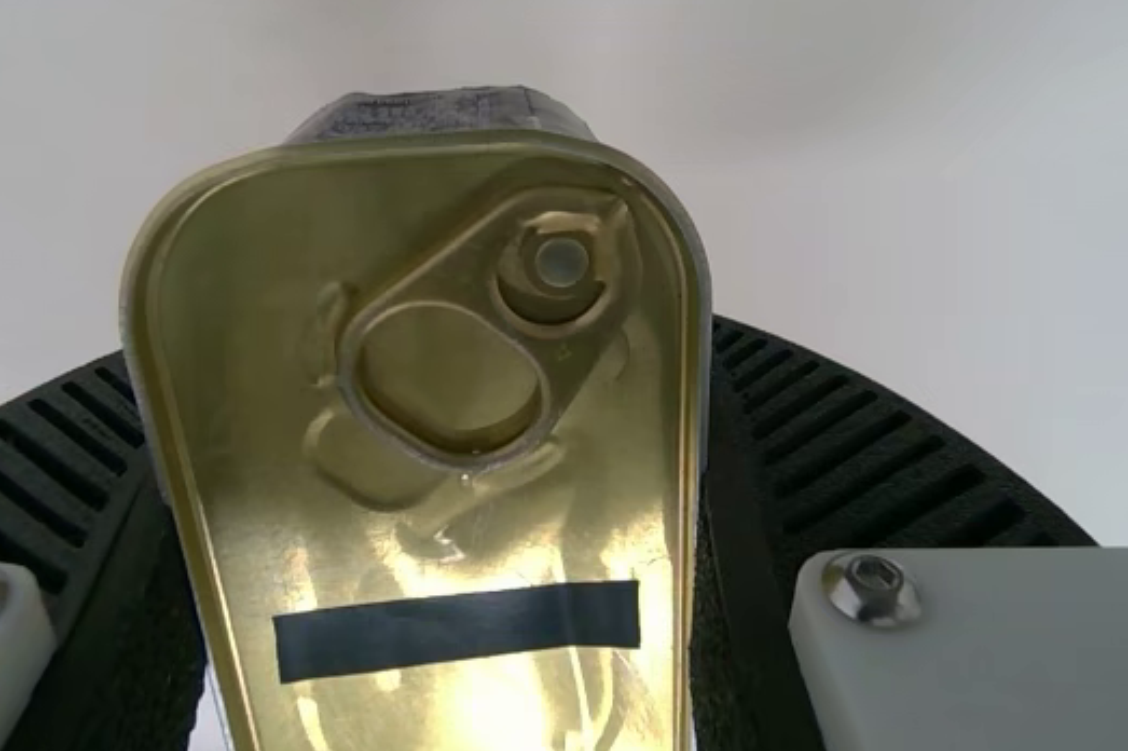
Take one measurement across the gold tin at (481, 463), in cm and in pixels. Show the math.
Real size ≈ 5.3 cm
Edges: (158, 463), (697, 463)
Size in pixels = 697 - 158 = 539 px
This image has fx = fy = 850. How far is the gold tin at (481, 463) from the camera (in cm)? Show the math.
Depth = focal length · real size / size in pixels = 850 · 5.3 / 539 = 8.4 cm
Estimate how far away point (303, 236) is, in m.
0.08
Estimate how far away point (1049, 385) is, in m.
0.25
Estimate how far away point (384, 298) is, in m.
0.08
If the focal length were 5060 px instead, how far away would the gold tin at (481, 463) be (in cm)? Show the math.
Depth = focal length · real size / size in pixels = 5060 · 5.3 / 539 = 49.8 cm
